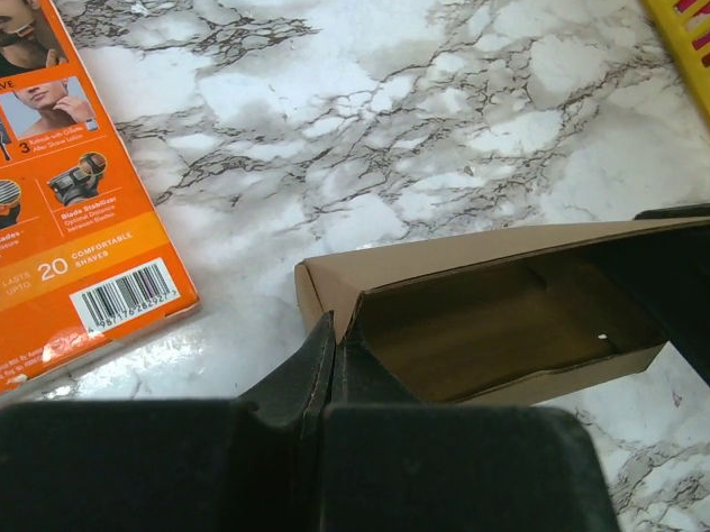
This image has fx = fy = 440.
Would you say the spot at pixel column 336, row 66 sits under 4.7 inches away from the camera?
no

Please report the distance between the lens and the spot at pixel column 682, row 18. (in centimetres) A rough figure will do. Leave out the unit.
31

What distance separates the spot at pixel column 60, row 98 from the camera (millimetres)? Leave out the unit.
181

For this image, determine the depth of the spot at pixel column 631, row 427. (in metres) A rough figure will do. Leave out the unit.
0.24

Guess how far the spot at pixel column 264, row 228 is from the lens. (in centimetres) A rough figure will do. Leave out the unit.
22

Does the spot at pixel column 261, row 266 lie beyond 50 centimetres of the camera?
no

